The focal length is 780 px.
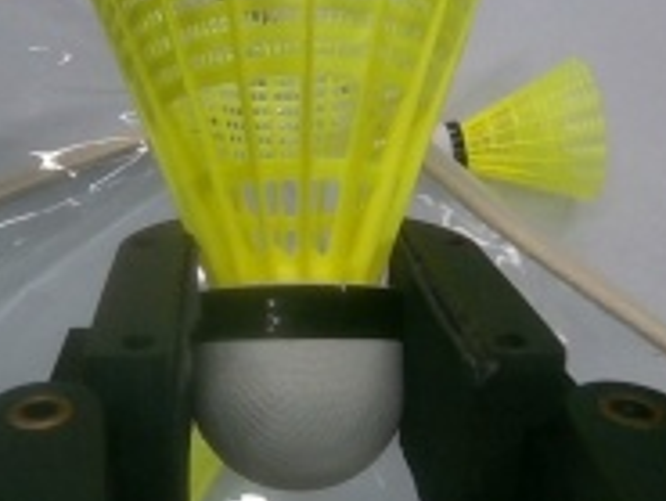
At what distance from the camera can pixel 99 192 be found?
341 millimetres

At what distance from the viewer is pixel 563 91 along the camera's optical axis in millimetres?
359

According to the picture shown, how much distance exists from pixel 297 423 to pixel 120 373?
0.023 m

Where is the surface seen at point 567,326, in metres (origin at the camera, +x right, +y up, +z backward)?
(0.103, -0.034, -0.373)

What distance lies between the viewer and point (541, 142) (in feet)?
1.190

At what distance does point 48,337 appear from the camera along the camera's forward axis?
314 mm

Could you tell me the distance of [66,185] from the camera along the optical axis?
0.339 meters

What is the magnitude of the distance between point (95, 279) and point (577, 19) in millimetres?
296

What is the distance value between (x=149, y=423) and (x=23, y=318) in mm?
266

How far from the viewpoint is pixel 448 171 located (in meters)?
0.378

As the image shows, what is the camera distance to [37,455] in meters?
0.062

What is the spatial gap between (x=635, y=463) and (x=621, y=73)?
1.328 feet

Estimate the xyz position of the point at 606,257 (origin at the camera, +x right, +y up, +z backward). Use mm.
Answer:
(127, -3, -392)

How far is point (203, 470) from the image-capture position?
295 mm

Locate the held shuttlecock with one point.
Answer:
(289,77)
